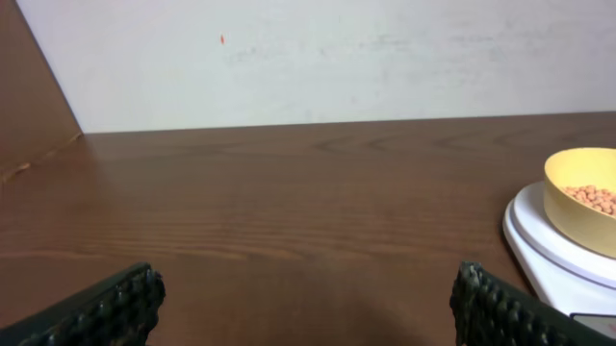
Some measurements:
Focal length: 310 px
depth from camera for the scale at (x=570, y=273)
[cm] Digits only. 25.1
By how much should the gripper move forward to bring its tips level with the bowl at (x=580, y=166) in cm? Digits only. 20.2
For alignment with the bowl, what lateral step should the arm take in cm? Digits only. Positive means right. 26.3
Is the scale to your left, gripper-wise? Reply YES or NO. NO.
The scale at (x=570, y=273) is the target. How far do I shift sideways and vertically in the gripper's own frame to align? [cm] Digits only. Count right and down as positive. 21.2, 11.1
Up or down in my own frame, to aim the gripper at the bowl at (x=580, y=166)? down
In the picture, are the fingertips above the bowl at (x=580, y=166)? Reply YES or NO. NO.
